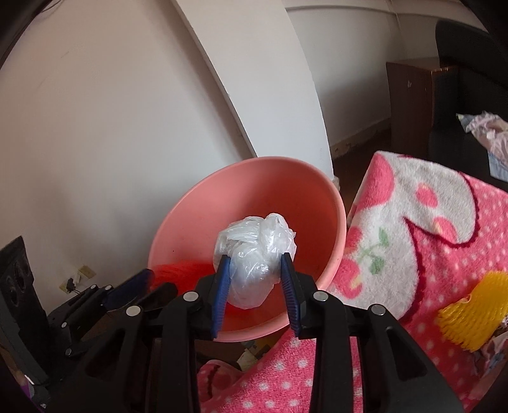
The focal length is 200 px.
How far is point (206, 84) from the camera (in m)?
0.52
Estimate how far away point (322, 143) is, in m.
0.67
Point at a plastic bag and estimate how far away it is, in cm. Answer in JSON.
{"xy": [257, 254], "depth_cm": 11.4}
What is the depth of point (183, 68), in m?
0.46
